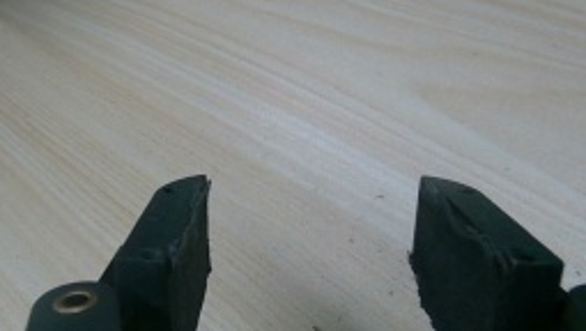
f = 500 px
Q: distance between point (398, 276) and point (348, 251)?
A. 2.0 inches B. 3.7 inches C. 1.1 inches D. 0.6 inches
D

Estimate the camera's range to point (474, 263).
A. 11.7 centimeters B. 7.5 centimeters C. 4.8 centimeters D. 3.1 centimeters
B

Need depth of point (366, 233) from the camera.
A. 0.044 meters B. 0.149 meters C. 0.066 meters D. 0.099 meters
B

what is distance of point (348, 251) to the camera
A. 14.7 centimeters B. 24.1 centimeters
A

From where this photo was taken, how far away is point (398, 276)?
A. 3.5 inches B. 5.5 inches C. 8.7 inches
B

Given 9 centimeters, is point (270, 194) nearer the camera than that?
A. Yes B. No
B

